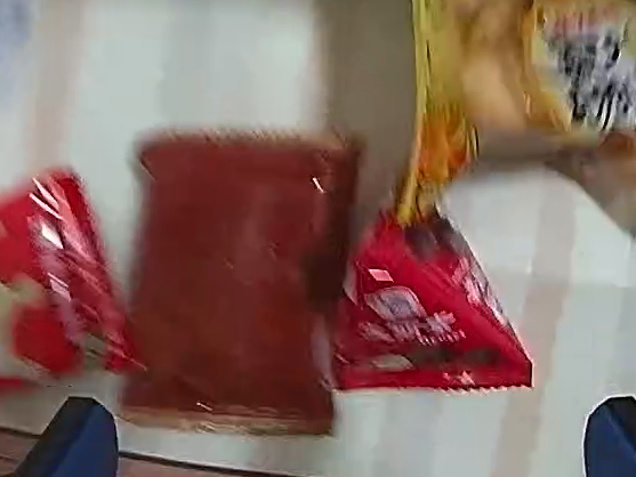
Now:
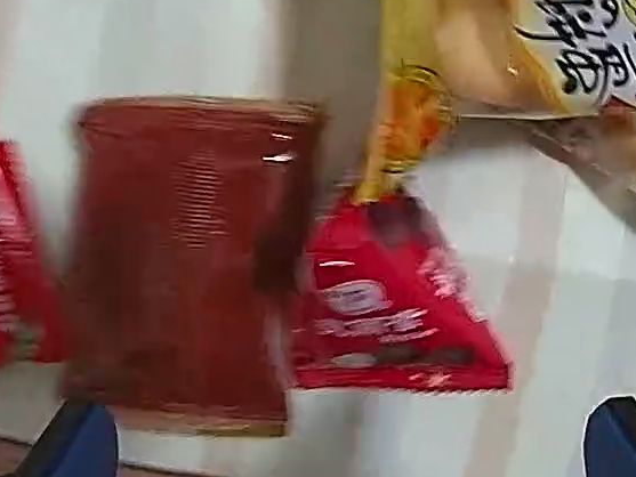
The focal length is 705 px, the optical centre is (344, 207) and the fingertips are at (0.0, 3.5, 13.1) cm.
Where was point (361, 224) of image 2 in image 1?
[398, 241]
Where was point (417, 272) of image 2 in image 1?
[448, 282]
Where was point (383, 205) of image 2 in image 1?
[417, 224]
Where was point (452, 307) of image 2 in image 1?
[479, 313]
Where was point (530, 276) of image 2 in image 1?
[546, 285]
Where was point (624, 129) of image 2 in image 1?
[626, 153]
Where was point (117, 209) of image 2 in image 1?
[175, 232]
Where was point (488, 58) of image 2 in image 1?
[507, 96]
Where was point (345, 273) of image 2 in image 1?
[384, 284]
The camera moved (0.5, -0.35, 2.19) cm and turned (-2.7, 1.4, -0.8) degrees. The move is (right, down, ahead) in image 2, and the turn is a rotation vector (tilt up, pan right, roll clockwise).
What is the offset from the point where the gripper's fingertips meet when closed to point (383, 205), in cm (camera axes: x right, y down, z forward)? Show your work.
In image 1: (417, 224)
Lens distortion: too large to triangulate
Estimated depth ≈ 16.6 cm
Right of the camera = (x − centre x) × depth / focal length = (383 − 344) × 16.6 / 705 = 0.9 cm
Down from the camera = (y − centre y) × depth / focal length = (205 − 207) × 16.6 / 705 = 0.0 cm
From the fingertips = (right, down, depth) − fingertips = (0.9, 0.0, 16.6) − (0.0, 3.5, 13.1) = (0.9, -3.5, 3.5) cm
Between the fingers? no
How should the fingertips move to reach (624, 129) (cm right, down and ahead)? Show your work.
In image 1: (626, 153)
Lens distortion: too large to triangulate
Estimated depth ≈ 17.3 cm
Right of the camera ≈ 7.3 cm
Down from the camera ≈ -2.0 cm
From the fingertips = (right, down, depth) − fingertips = (7.3, -2.0, 17.3) − (0.0, 3.5, 13.1) = (7.3, -5.5, 4.2) cm
Between the fingers? no
